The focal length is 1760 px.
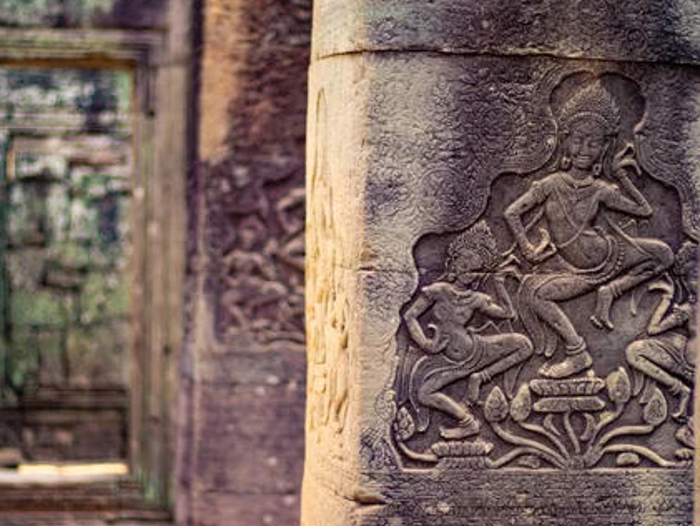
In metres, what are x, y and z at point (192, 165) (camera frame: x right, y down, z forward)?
(-0.57, -0.35, 6.34)

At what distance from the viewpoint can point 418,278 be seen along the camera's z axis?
4.03 meters

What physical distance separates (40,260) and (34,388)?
42.2 inches

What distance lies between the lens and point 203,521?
20.6ft

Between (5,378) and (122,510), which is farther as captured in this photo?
(5,378)

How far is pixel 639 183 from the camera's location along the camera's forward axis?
4.25 m

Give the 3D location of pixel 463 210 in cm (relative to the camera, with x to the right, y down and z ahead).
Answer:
(26, -12, 405)

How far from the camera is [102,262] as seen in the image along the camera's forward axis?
14939 millimetres

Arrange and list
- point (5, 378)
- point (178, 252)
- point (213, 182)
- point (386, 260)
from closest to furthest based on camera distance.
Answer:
point (386, 260) → point (213, 182) → point (178, 252) → point (5, 378)

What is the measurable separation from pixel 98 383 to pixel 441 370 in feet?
35.8

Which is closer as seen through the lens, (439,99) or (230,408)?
(439,99)

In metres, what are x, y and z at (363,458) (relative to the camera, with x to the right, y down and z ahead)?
(0.03, 0.45, 4.02)

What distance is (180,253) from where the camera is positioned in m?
9.34

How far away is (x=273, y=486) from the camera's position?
247 inches

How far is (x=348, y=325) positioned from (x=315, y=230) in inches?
15.3

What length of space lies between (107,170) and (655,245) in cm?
1088

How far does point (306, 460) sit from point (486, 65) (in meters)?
1.13

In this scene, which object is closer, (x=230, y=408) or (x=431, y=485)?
(x=431, y=485)

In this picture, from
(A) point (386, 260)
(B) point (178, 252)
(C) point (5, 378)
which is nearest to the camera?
(A) point (386, 260)

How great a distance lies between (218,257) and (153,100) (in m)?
3.15

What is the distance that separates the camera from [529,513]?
13.6 ft

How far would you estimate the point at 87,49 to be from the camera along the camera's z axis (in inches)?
360

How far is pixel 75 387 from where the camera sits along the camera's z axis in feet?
48.4
